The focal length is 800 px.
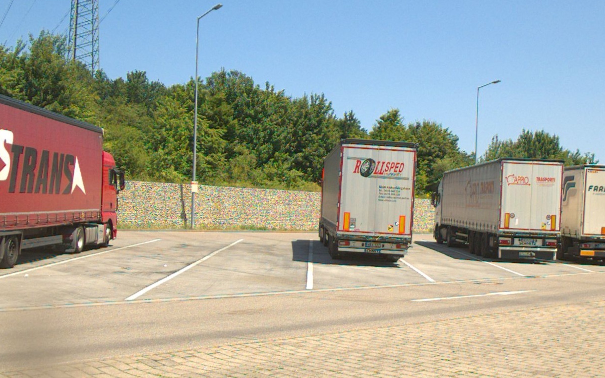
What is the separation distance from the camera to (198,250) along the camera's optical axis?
30.1m

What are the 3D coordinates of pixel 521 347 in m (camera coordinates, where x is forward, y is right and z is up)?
(9.24, 2.57, -1.77)

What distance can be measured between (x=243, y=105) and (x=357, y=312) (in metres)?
44.5

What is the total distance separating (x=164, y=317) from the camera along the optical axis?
12.6m

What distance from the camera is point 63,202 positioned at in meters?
24.1

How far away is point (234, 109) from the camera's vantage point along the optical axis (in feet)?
191

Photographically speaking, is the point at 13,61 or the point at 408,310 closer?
the point at 408,310

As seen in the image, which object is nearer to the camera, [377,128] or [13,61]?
[13,61]

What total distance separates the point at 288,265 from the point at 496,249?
39.8 feet

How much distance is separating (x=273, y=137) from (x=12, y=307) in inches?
1740

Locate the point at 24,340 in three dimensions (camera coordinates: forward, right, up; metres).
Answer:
(10.08, -3.48, -1.80)

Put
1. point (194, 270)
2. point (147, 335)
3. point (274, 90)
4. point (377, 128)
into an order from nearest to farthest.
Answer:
point (147, 335)
point (194, 270)
point (274, 90)
point (377, 128)

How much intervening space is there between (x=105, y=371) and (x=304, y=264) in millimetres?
18994

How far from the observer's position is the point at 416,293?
1797 cm

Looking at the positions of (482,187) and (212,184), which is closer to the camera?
(482,187)

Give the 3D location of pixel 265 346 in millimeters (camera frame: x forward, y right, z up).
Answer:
(8742, -405, -1653)

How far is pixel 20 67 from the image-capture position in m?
45.6

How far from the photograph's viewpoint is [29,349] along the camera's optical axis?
9053 mm

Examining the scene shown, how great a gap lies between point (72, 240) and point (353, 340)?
18.0 metres

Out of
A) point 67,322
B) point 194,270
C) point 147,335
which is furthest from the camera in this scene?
point 194,270

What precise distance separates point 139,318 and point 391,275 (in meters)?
12.3

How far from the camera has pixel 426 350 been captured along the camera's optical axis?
8878 millimetres

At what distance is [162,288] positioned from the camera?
17.5m
